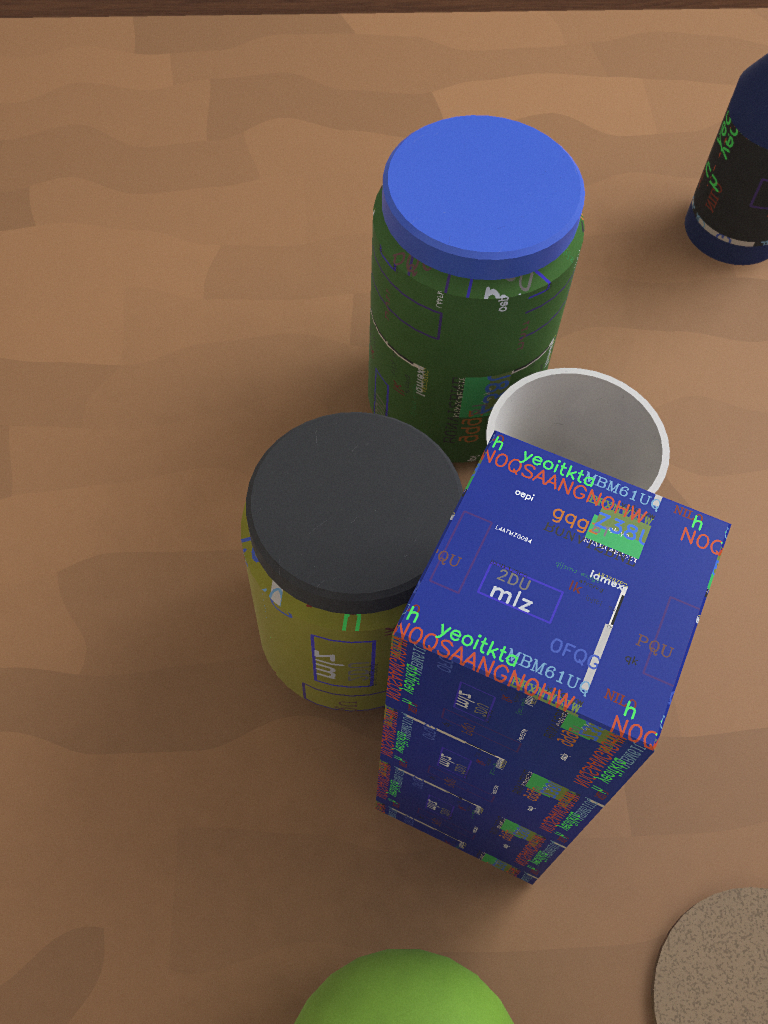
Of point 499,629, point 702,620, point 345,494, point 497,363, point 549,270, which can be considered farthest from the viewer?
point 702,620

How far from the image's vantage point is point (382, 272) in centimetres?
42.0

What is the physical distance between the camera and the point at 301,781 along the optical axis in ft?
1.40

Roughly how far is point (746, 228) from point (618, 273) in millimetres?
72

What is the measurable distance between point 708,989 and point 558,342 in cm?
32.1

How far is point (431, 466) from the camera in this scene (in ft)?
1.22

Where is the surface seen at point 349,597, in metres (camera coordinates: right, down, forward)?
(-0.012, 0.029, 0.345)

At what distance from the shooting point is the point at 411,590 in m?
0.35

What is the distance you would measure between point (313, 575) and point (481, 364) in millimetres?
138

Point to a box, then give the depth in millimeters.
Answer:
(539, 654), 256 millimeters

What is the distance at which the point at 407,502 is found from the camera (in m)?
0.36

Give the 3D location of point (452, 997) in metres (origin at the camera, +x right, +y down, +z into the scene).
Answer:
(0.022, 0.157, 0.326)

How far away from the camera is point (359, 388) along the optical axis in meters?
0.53

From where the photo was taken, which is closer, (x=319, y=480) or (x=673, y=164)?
(x=319, y=480)

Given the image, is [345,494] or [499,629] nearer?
[499,629]

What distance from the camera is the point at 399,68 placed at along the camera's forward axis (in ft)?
2.16

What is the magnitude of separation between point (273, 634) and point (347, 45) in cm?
44.8

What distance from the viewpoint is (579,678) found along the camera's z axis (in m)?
0.25
